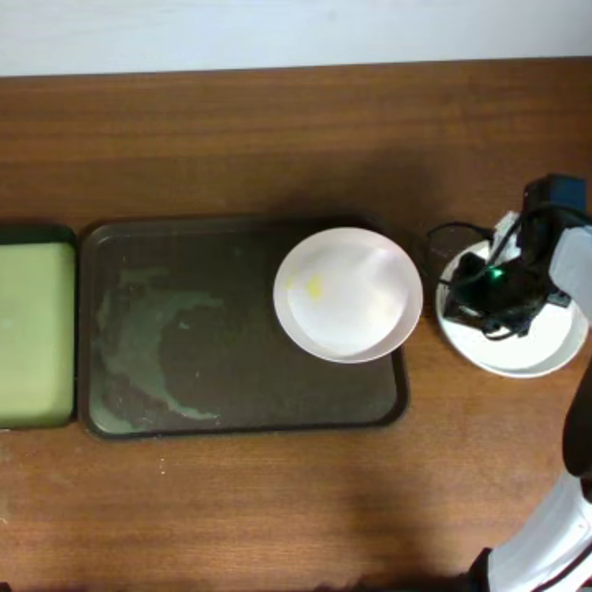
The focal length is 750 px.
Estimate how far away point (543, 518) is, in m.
0.612
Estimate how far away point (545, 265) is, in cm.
70.4
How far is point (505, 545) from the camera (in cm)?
67.6
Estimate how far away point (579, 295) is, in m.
0.638
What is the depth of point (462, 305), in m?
0.850
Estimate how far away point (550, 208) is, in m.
0.768
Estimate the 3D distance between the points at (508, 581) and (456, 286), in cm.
32.6
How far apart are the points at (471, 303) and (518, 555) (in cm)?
29.7
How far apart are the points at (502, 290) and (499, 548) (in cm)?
27.5
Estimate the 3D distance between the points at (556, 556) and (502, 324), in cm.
31.7
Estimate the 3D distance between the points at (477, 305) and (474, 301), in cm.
0.5
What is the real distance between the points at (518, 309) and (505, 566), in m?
0.285
